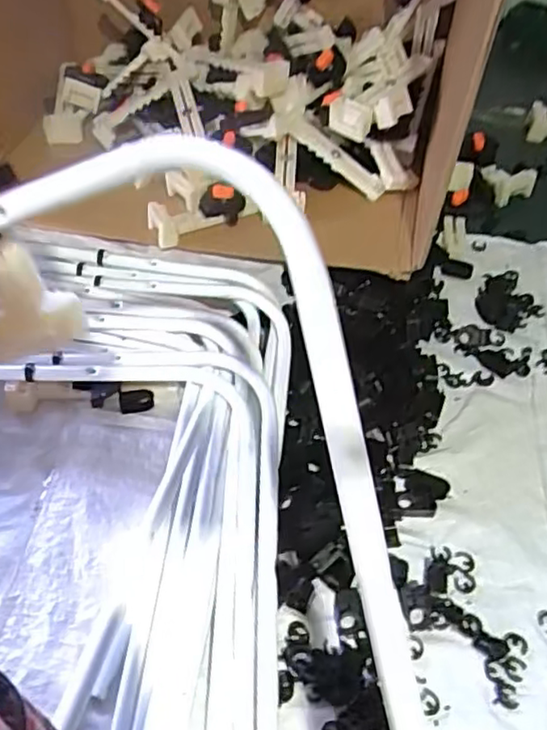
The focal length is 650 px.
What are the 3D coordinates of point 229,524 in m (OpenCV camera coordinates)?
(-0.041, 0.148, 0.599)

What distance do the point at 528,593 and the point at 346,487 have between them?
0.438 m

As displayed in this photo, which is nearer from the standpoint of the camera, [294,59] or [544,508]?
[544,508]

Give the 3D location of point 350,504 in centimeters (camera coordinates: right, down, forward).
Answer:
(3.5, 6.4, 29.9)

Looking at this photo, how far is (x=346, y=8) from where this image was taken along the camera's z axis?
122.8cm

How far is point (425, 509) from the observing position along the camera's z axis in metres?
0.697

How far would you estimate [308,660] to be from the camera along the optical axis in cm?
57.8

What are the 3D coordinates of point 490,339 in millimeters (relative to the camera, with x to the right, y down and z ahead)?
(281, -32, 867)

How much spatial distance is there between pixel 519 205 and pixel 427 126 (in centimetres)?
19.9

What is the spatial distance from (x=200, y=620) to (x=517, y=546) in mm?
333

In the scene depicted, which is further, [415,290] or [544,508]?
[415,290]

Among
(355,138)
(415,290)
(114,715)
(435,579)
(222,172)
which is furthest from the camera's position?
(355,138)

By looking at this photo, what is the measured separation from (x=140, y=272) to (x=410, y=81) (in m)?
0.573

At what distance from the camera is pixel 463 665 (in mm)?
595

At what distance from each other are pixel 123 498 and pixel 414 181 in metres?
0.694

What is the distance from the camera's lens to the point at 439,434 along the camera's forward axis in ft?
2.499

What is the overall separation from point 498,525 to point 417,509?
0.083m

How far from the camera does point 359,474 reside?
0.962 ft

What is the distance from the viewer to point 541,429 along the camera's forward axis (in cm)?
77.6

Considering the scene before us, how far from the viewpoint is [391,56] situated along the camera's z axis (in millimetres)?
1113

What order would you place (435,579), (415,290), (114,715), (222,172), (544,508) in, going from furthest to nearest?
(415,290) → (544,508) → (435,579) → (114,715) → (222,172)

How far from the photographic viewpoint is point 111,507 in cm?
66.8

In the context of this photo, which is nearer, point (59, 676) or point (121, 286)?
point (59, 676)
